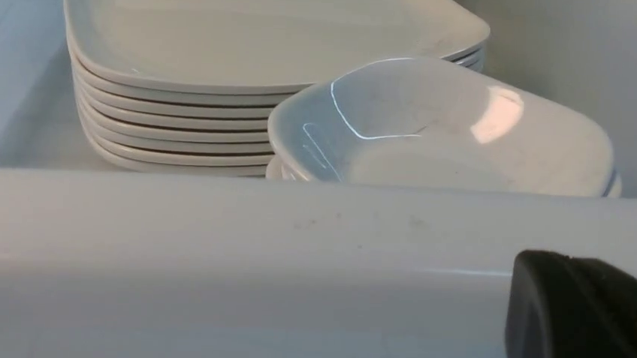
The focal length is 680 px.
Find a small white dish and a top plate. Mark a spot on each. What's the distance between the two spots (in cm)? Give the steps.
Small white dish: at (418, 123), depth ≈ 31.8 cm
Top plate: at (240, 14), depth ≈ 45.0 cm
Gap across the image ≈ 12.1 cm
Depth gap = 45.0 − 31.8 = 13.2 cm
Distance = √(gap across the image² + depth gap²) = √(12.1² + 13.2²) = 17.9 cm
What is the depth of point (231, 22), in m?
0.439
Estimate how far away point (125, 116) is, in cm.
34.3
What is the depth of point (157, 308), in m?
0.143
